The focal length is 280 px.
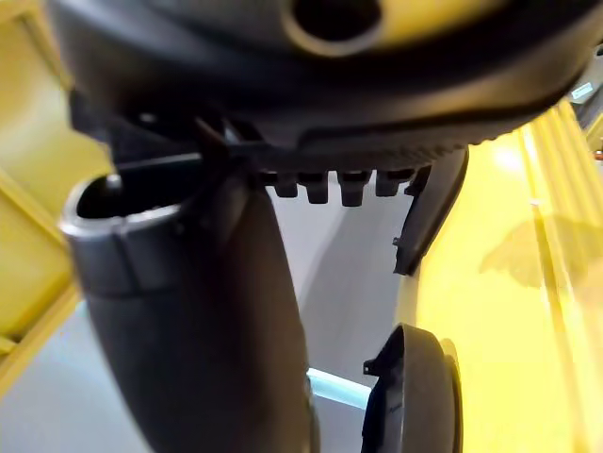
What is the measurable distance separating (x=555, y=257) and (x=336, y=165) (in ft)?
0.499

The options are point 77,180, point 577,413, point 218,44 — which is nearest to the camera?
point 218,44

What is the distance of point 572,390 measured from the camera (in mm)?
120

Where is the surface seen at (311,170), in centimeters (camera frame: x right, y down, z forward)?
(0.1, -1.6, 7.1)

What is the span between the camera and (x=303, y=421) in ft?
0.238

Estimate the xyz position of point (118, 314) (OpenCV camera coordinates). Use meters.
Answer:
(-0.028, 0.012, 0.042)

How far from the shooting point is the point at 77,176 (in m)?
0.322

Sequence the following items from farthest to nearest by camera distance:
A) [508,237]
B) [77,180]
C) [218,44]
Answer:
[77,180]
[508,237]
[218,44]

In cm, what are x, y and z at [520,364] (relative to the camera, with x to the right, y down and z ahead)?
(11.7, 7.2, 15.6)

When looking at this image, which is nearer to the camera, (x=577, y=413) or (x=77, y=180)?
(x=577, y=413)

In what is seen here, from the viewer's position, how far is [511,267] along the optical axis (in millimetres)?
187

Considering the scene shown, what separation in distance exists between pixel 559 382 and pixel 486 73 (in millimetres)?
151

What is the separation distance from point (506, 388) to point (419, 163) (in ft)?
0.534

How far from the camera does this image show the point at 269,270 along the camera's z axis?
0.198 feet

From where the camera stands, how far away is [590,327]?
122 millimetres

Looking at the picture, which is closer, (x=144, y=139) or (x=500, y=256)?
(x=144, y=139)

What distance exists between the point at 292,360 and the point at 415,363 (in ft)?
0.574

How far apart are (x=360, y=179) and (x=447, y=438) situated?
17.8cm

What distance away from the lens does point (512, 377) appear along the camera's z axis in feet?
0.521

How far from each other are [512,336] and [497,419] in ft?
0.155

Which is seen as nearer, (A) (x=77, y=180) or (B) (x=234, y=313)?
(B) (x=234, y=313)

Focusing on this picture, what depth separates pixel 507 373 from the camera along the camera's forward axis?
0.164 m

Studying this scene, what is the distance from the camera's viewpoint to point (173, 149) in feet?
0.184
